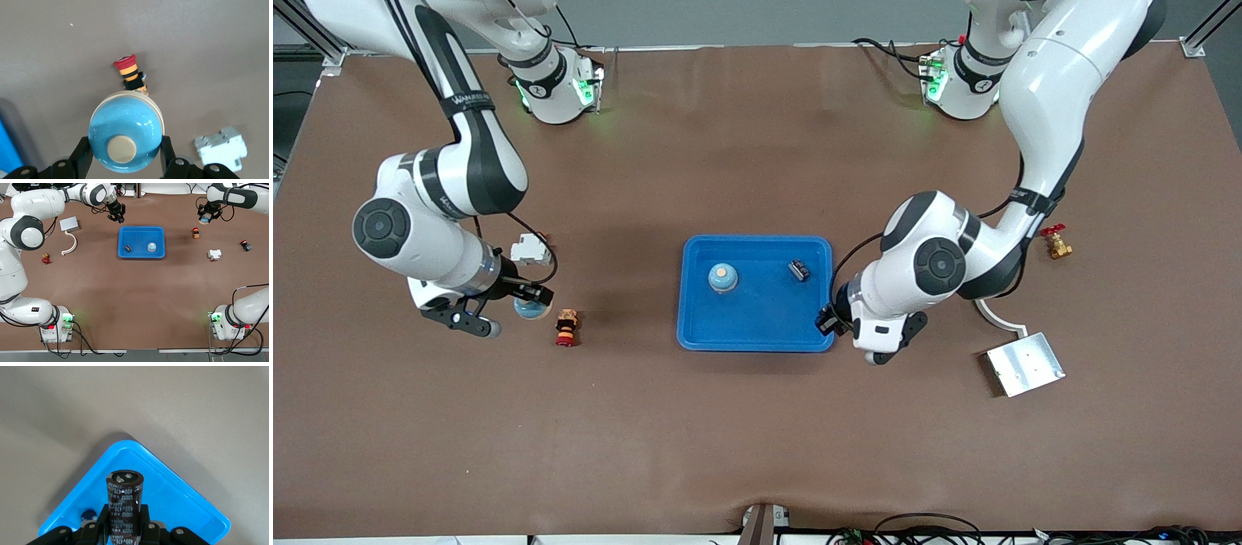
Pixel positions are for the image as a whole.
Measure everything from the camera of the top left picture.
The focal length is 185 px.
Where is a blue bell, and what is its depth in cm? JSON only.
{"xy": [126, 138], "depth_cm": 12.3}
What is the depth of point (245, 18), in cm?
30.7
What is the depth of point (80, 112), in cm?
34.6
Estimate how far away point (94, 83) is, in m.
0.334
